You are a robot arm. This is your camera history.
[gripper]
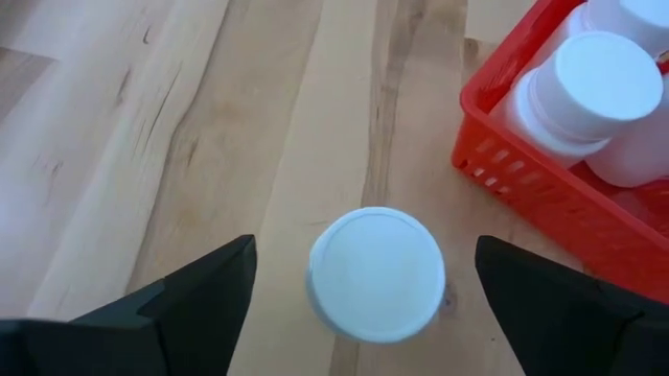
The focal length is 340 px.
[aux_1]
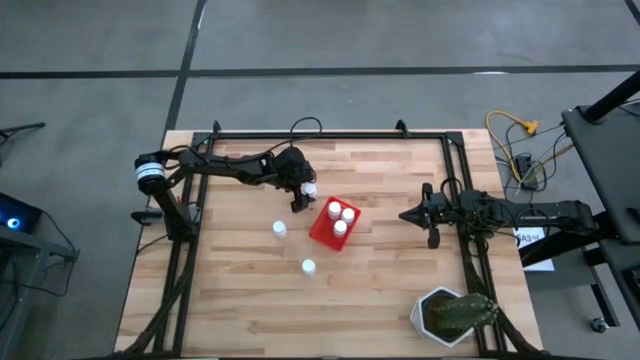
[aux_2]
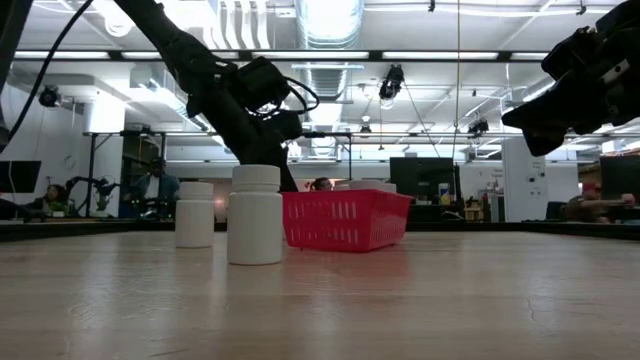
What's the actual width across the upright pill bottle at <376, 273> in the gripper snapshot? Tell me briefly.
Around 3.6 centimetres, I'd say.
